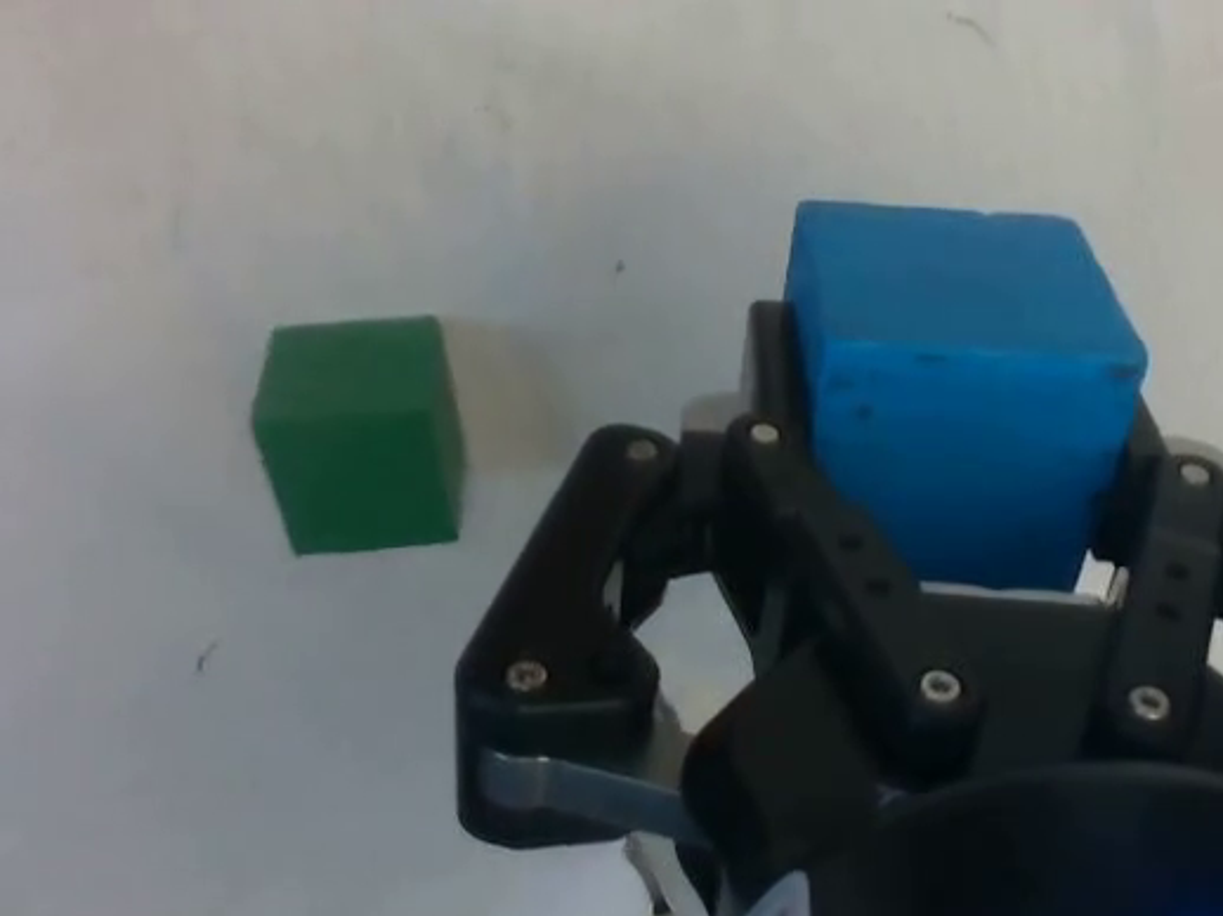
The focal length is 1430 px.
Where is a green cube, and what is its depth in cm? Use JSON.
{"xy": [355, 411], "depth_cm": 39.9}
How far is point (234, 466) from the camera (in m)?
0.464
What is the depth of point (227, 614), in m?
0.504
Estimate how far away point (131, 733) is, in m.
0.538
